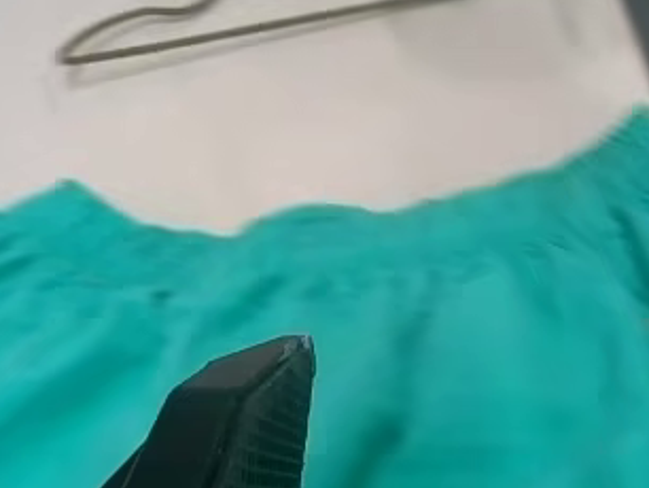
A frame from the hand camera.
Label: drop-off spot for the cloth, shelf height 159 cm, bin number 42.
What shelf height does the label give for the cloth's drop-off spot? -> The label gives a shelf height of 159 cm.
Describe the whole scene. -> A teal piece of cloth with a gathered-looking edge is spread over a pale surface. Part of a thin, bent metal-looking object lies beyond it near the top, and a black gripper finger reaches in from the bottom.
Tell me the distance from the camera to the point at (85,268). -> roughly 29.9cm
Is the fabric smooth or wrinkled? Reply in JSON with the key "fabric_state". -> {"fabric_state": "wrinkled"}
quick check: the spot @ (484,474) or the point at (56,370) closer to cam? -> the spot @ (484,474)
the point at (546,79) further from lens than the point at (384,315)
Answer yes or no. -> yes
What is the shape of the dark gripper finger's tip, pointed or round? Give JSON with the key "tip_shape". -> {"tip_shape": "pointed"}
